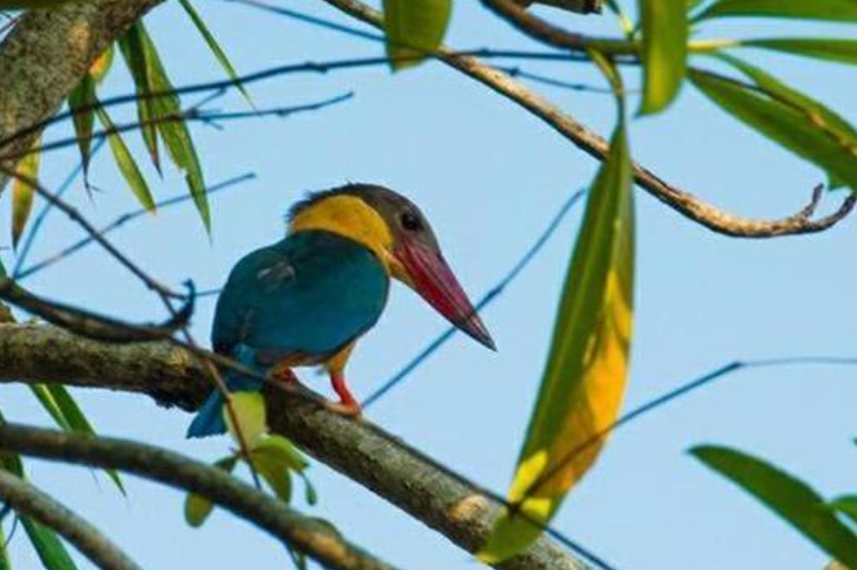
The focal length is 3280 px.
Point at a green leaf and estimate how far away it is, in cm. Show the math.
Location: (576, 362)
Endpoints: (527, 544), (624, 131)
Apparent size = √((624 − 527)² + (544 − 131)²) = 424 px
Real size ≈ 20.1 cm
Depth = focal length × real size ÷ apparent size = 3280 × 20.1 ÷ 424 = 155.5 cm
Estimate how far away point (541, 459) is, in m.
1.552
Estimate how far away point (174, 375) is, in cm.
215.0
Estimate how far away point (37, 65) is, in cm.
225.1
